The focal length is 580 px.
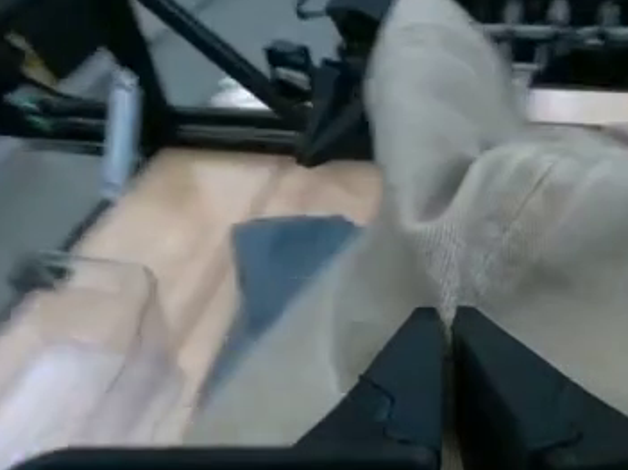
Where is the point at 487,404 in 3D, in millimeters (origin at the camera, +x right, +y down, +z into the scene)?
(23, 22, 73)

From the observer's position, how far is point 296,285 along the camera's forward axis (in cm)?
45.7

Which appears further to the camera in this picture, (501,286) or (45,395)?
(45,395)

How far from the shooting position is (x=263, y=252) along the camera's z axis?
48.0cm

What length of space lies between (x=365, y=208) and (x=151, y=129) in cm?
29.8

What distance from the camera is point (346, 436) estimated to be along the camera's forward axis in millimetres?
60

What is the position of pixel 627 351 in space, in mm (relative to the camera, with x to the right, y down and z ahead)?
(66, 25, 113)

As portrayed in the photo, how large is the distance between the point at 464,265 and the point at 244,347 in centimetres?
35.6

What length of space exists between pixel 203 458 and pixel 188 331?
0.50m

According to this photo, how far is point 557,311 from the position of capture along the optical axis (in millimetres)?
114

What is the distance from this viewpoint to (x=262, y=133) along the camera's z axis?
0.73m

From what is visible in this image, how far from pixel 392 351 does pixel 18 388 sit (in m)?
0.50

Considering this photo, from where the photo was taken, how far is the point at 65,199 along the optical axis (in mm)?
748

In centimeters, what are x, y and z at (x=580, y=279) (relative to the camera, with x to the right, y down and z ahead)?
(5.5, 0.9, 11.3)

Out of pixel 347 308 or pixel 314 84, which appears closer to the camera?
pixel 347 308

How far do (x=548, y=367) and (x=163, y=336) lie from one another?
18.72 inches

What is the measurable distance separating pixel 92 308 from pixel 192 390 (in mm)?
108

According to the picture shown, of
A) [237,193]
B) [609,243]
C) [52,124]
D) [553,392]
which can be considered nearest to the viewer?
[553,392]

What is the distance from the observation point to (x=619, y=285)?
11.4 cm

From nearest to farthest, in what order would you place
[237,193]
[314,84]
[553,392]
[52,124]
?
1. [553,392]
2. [314,84]
3. [237,193]
4. [52,124]

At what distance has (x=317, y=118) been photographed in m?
0.42

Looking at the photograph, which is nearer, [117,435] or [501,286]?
[501,286]

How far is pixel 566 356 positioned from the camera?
4.40 inches
